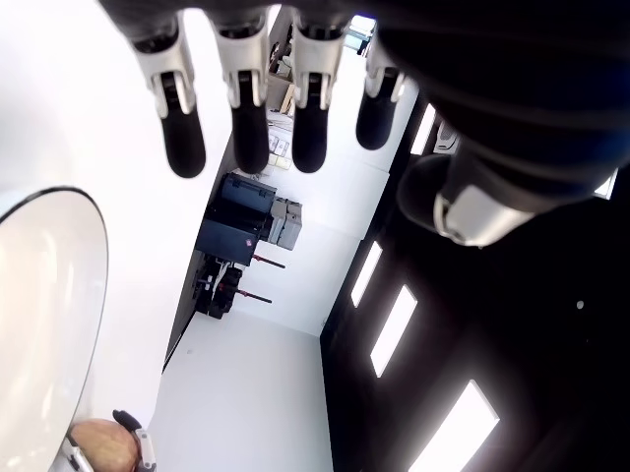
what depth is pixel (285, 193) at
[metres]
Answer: About 4.73 meters from the camera.
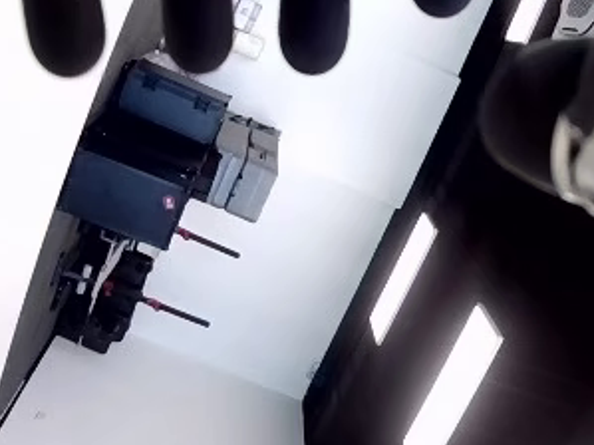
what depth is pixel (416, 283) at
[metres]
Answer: About 4.87 meters from the camera.
